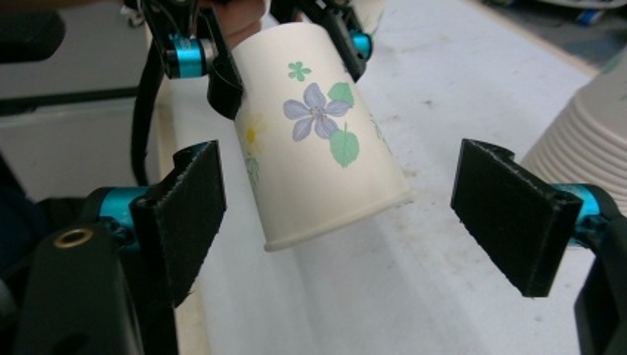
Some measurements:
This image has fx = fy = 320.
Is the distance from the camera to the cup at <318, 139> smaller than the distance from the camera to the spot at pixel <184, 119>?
Yes.
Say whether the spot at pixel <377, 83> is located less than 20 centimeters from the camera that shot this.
No.
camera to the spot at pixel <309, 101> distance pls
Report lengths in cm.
11.8 centimeters.
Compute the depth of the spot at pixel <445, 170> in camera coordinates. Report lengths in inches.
11.0 inches.
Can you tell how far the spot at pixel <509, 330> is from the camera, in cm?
19.2 centimeters.
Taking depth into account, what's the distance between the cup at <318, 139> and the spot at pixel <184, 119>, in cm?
23.5 centimeters.
